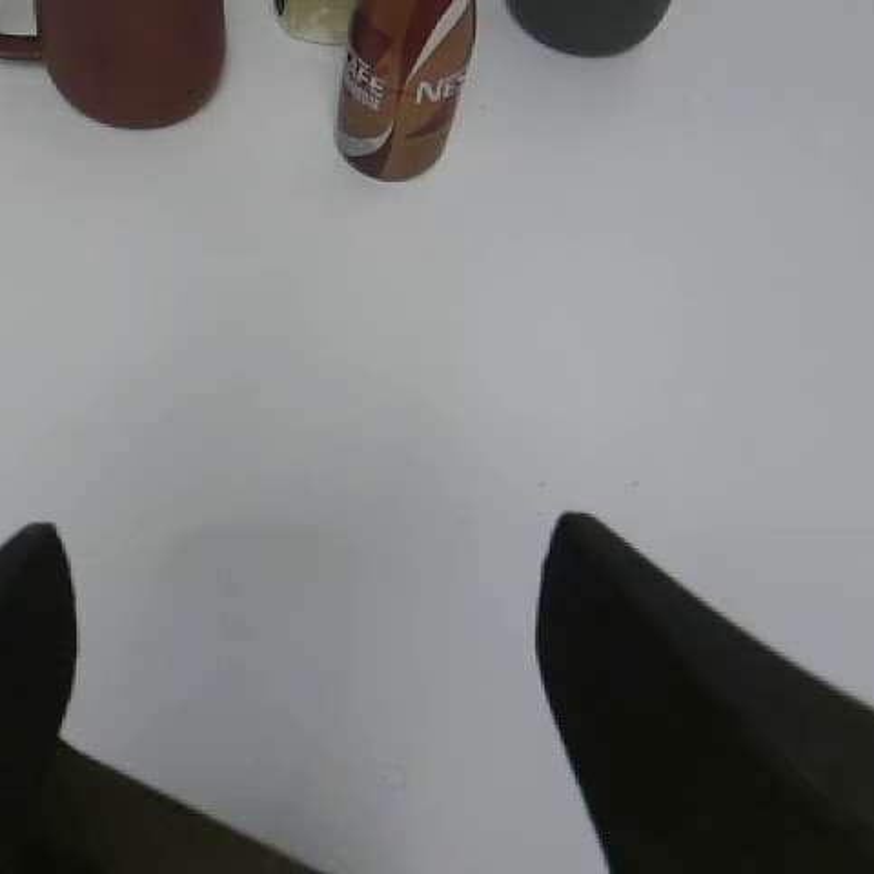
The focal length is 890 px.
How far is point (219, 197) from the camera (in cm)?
42.2
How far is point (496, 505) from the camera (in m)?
0.36
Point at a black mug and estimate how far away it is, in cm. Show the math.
Pixel: (592, 28)
Opposite edges: (525, 28), (654, 28)
Size in pixels = 654 - 525 = 129 px
Physical size ~ 6.7 cm
Depth = focal length * physical size / size in pixels = 890 * 6.7 / 129 = 46.2 cm
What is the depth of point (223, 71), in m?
0.47
